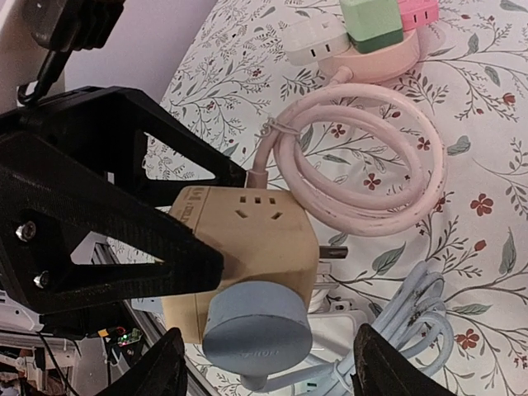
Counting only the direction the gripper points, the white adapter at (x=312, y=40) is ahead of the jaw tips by 17 cm.
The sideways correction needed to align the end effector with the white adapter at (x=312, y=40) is 4 cm right.
